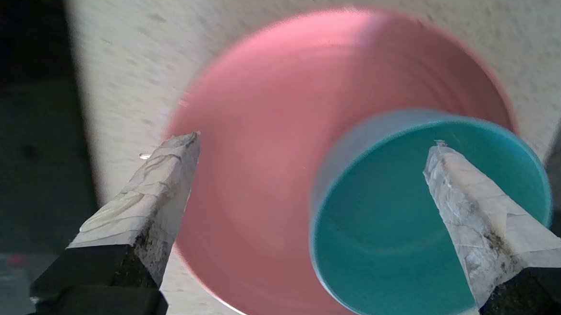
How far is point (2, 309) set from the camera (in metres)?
0.231

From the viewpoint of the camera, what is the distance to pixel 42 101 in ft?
0.610

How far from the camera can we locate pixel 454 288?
0.565 ft

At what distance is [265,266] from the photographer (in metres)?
0.213

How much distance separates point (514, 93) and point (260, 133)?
155 millimetres

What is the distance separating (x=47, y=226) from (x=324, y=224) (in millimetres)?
187

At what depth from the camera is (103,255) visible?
0.073 metres

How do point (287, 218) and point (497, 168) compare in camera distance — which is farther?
point (287, 218)

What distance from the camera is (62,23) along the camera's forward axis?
0.569 ft

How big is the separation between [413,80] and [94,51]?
0.181 metres

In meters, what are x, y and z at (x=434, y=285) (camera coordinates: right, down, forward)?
(0.090, 0.075, 0.178)

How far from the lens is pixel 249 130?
0.614 ft

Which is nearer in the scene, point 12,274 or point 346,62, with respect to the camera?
point 346,62

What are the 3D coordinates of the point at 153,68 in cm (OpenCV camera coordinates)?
(-7.4, -5.2, 18.3)

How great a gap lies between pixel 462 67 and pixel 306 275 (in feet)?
0.538

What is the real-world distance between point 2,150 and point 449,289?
0.280m

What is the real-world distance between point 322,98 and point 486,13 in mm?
101

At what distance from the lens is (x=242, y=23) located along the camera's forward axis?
17.3cm

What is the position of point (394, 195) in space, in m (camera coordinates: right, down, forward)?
(0.071, 0.024, 0.193)

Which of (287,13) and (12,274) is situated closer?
(287,13)

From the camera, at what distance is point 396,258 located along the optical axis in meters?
0.194
